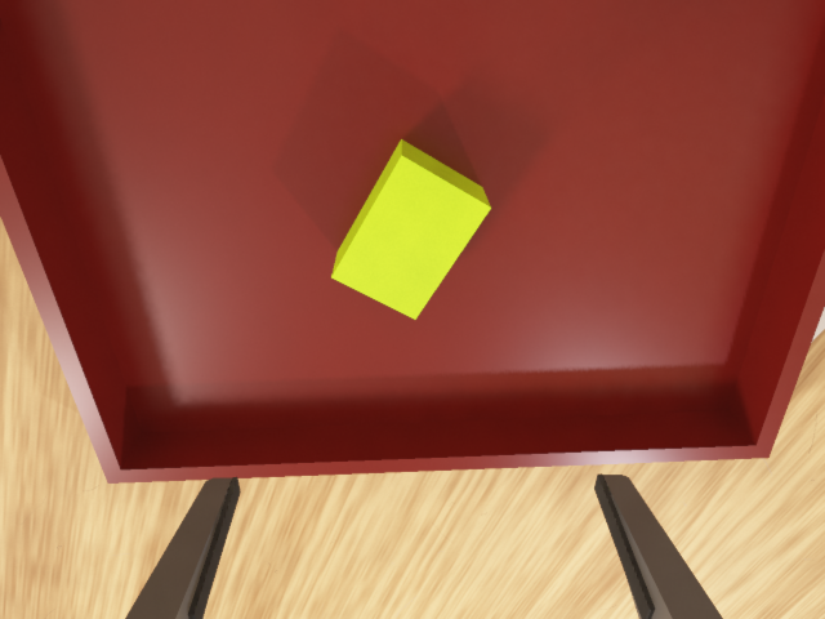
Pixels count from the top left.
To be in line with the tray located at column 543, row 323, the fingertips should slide 5.7 centimeters right.
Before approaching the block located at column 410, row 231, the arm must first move 0.1 centimeters left and 3.4 centimeters up.
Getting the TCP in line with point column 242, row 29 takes 5.6 centimeters left and 9.6 centimeters up.
